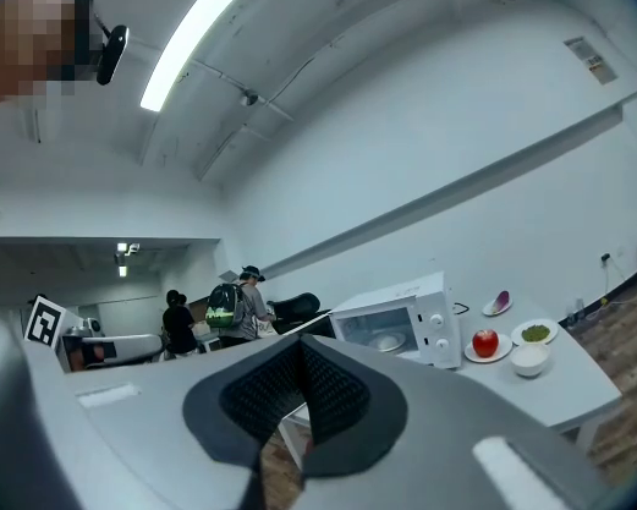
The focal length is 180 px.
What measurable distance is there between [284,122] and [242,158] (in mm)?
842

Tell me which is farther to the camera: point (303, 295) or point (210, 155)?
point (210, 155)

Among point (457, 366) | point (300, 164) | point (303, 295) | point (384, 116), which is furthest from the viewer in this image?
point (300, 164)

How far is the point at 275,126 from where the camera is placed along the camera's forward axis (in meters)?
2.02

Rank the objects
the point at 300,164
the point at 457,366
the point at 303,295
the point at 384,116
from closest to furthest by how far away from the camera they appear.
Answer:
the point at 457,366, the point at 303,295, the point at 384,116, the point at 300,164

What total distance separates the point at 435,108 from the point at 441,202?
791 mm

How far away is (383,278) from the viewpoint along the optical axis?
1662mm

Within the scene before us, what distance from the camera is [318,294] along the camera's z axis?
2.08 metres

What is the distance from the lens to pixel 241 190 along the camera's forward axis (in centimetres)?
252.8

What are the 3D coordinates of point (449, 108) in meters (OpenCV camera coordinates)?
(1.071, -1.153, 1.061)

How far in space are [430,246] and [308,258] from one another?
4.152 ft

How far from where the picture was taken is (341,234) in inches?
67.82

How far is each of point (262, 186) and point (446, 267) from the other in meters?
2.25

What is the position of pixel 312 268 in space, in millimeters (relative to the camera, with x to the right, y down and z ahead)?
(-69, 154, 2100)

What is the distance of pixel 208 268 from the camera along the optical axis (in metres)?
3.29

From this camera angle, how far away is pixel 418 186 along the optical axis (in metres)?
1.30

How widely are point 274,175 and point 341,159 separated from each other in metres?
0.92

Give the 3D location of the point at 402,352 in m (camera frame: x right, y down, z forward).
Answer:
(0.299, 0.345, 0.587)

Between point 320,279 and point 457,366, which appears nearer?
point 457,366

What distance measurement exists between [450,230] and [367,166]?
2.902 feet

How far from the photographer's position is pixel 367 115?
145.0cm

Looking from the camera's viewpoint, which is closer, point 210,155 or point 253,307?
point 253,307

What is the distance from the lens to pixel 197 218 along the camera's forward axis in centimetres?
233.2
